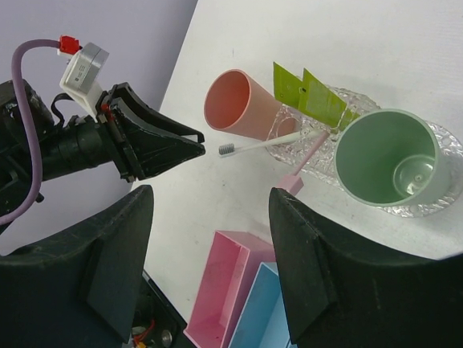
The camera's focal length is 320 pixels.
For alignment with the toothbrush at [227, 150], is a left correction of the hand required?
No
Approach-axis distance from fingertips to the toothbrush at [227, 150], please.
About 0.176 meters, forward only.
